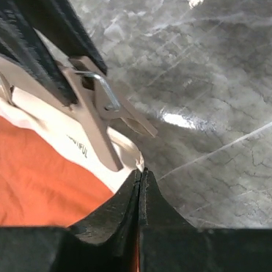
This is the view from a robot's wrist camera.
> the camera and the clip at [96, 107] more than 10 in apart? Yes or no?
No.
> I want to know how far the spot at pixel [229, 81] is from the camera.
19.9 cm.
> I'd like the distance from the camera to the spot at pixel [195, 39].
21.4 cm.
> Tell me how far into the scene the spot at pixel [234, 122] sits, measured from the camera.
19.6 cm.
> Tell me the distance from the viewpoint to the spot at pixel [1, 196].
36.9 cm.
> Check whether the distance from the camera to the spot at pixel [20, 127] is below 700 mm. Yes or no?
Yes.
